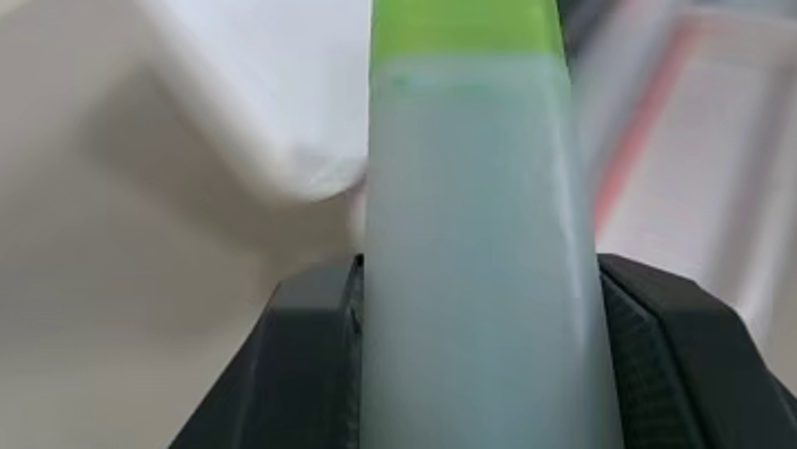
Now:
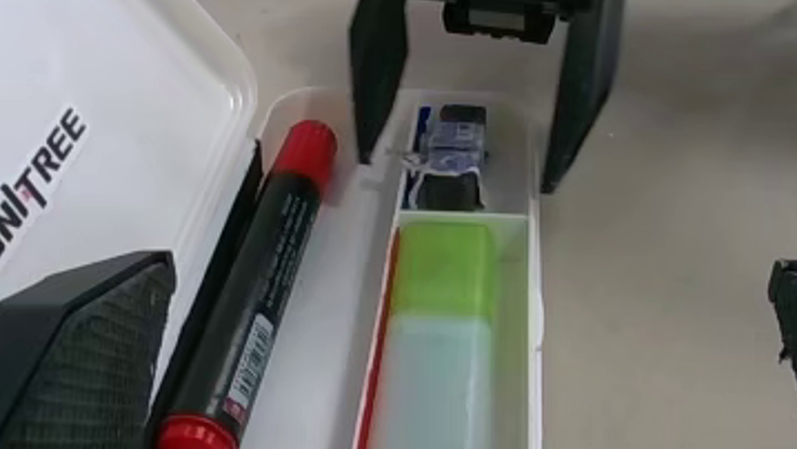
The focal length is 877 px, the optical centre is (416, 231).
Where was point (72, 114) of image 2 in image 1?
out of view
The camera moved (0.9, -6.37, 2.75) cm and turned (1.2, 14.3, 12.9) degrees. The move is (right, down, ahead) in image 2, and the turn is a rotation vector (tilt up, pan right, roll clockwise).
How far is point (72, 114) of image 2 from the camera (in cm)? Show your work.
Same point in image 1: out of view, so can't triangulate
Depth by eye ≈ 21.4 cm
